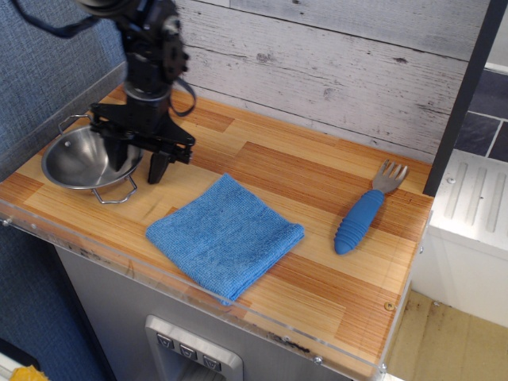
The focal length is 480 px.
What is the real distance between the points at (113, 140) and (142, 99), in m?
0.071
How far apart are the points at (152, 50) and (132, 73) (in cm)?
2.6
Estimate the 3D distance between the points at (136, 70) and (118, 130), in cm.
8.5
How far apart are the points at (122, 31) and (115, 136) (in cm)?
11.2
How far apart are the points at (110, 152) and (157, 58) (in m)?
0.122
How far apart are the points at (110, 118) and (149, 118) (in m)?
0.042
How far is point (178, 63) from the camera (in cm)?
40.3
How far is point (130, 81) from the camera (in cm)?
41.0
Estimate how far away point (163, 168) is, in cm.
47.0
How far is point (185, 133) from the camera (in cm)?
45.8
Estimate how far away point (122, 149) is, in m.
0.485
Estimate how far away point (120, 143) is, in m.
0.469
